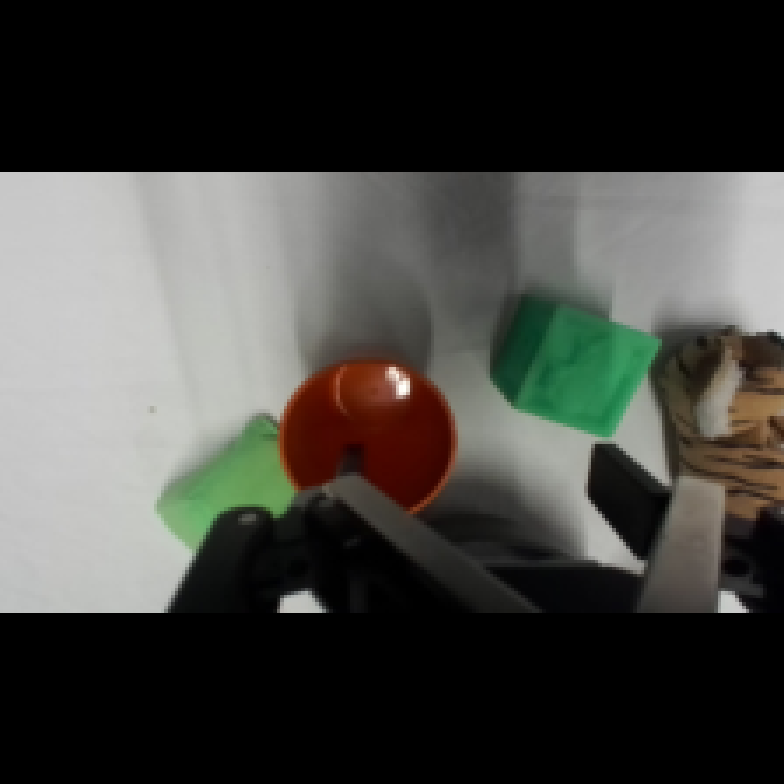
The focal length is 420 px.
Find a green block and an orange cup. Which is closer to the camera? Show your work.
Green block: pixel (558, 362), depth ≈ 20.8 cm
Orange cup: pixel (404, 428), depth ≈ 25.1 cm
Compare the depths: 20.8 < 25.1
Answer: green block
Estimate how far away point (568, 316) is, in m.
0.20
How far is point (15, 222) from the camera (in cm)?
23.3
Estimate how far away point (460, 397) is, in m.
0.26
